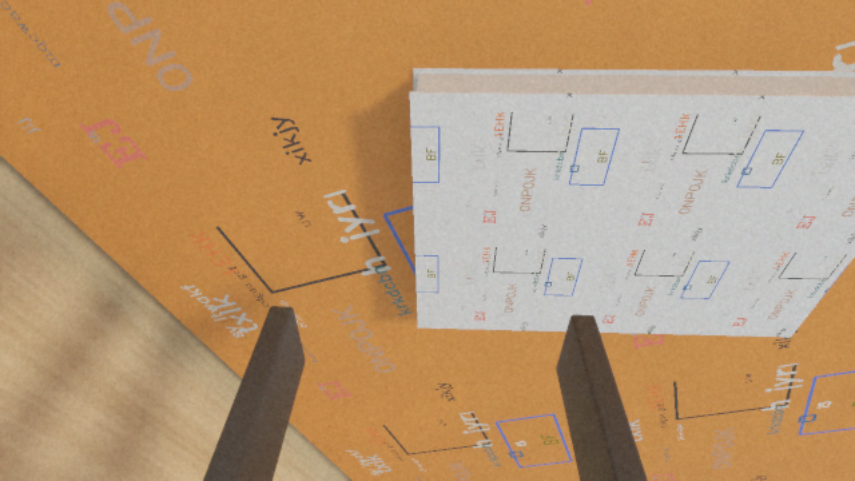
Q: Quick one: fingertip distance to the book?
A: 10.6 centimeters
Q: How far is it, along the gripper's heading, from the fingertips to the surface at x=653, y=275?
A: 7.9 centimeters
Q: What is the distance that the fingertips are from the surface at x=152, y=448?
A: 22.2 centimeters
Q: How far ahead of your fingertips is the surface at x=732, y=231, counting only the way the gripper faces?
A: 7.7 centimeters
